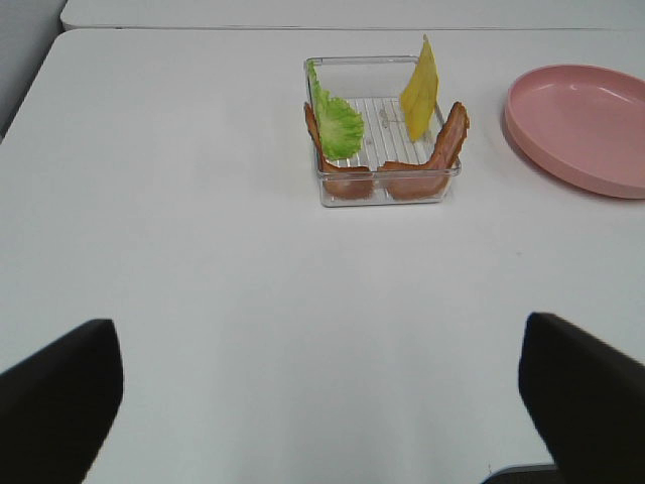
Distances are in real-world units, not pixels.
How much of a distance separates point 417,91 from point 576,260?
0.243 m

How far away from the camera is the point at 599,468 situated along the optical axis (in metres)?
0.093

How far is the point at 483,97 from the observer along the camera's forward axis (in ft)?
1.992

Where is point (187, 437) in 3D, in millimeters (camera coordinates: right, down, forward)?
(-90, 148, 342)

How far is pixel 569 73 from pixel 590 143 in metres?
0.111

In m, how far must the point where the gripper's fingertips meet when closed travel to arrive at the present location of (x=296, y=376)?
0.267

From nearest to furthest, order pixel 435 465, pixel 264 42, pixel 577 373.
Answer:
1. pixel 577 373
2. pixel 435 465
3. pixel 264 42

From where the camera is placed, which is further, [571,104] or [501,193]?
[571,104]

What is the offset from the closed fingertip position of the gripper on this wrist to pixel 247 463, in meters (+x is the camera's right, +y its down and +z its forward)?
(-0.048, 0.130, 0.212)

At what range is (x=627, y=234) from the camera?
18.69 inches

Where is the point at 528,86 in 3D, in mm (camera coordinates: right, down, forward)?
(249, -160, 599)

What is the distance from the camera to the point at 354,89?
59.5 cm

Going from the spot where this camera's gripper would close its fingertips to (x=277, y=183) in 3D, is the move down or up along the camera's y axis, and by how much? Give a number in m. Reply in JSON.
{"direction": "up", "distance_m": 0.069}

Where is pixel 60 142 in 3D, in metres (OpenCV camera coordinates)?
(-0.273, -0.081, 0.528)

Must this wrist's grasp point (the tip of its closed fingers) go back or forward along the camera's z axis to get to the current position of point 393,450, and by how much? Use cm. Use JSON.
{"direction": "forward", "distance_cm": 22.1}

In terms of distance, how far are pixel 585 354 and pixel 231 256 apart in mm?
369

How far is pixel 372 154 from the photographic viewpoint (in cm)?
53.2

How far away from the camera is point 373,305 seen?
41.5 centimetres

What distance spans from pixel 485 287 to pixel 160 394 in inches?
10.80

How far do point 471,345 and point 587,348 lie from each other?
1.028ft

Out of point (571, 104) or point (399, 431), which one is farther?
point (571, 104)

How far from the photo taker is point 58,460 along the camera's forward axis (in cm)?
9.4

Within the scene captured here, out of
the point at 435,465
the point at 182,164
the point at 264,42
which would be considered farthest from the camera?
the point at 264,42

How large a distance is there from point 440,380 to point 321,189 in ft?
0.662

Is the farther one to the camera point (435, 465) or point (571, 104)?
point (571, 104)

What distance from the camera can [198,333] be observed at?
15.47 inches

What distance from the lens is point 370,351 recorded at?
0.388 m
